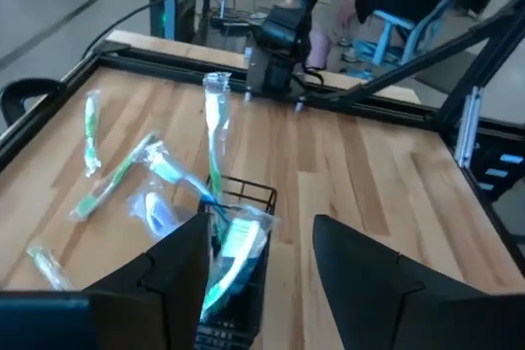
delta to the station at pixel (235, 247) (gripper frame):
1.2 cm left / 4.7 cm down / 6.4 cm forward
